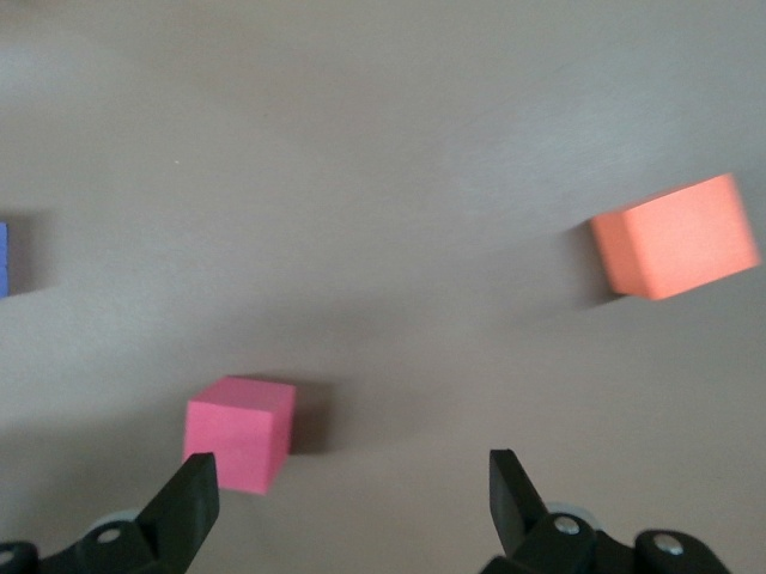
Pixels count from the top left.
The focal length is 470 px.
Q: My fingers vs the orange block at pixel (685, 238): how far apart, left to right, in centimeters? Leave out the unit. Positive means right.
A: 19.4
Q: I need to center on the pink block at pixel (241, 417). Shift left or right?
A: left
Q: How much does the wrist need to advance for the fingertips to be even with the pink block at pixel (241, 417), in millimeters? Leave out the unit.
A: 145
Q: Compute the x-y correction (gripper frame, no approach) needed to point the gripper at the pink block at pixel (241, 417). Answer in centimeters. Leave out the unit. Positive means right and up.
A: (-8.6, -4.5)
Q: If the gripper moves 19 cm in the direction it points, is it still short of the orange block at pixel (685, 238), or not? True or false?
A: false
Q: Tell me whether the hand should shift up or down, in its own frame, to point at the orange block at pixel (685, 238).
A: up
